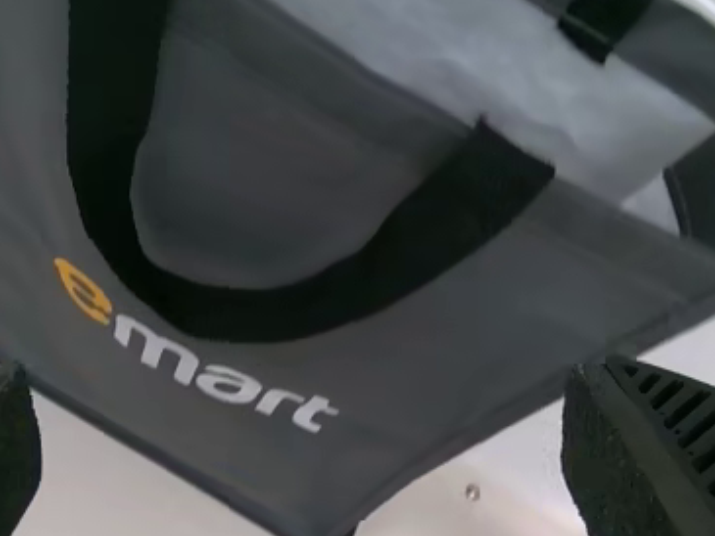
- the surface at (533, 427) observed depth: 0.568 m
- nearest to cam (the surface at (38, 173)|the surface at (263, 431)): The surface at (38, 173)
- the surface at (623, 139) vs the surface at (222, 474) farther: The surface at (222, 474)
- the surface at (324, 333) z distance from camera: 0.286 m
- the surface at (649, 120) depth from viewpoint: 0.339 m
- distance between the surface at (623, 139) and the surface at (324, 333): 0.165 m
